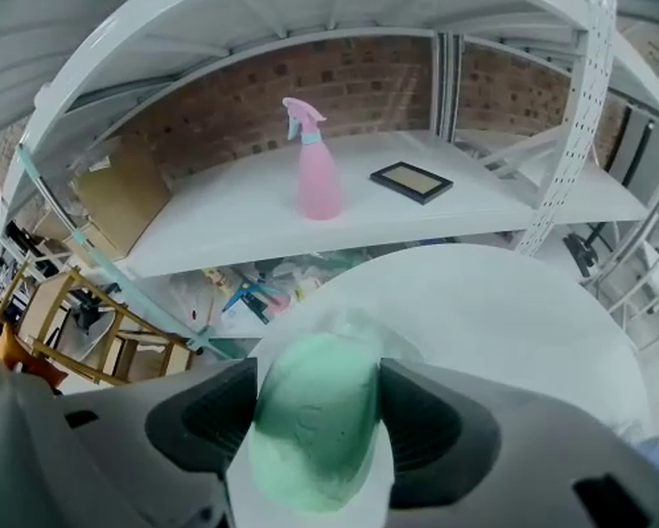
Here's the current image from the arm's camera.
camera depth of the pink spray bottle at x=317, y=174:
32.1 centimeters.
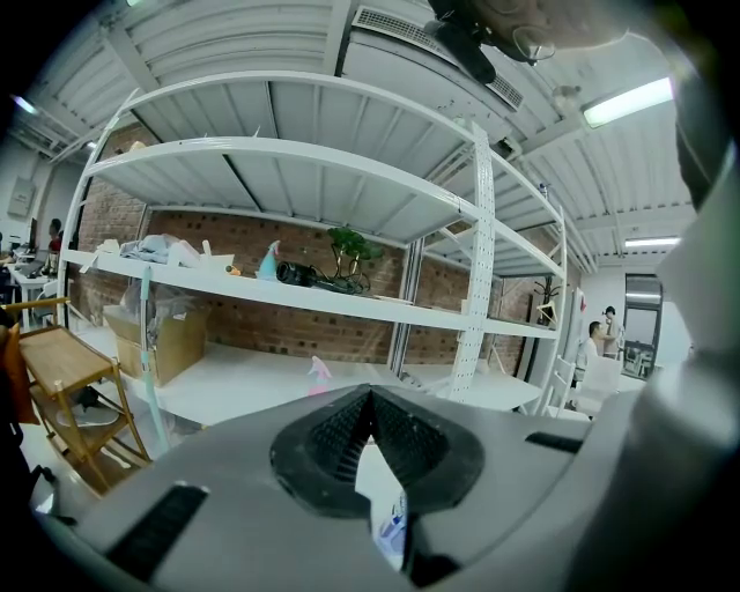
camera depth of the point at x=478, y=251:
57.4 centimeters.
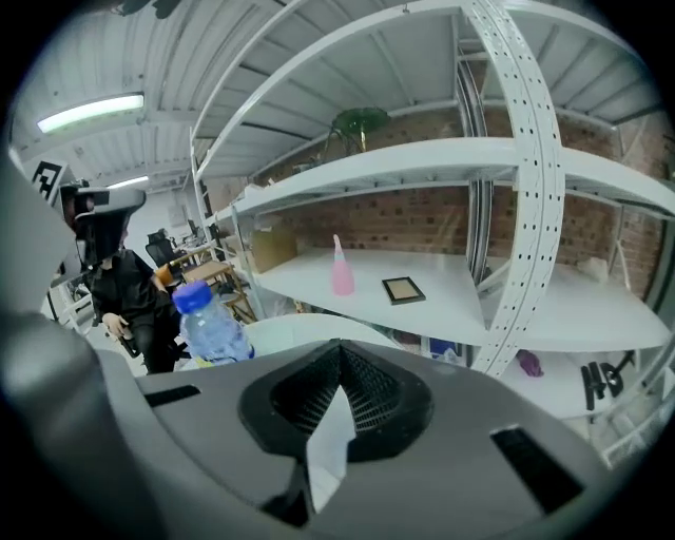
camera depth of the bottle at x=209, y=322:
12.8 centimeters.
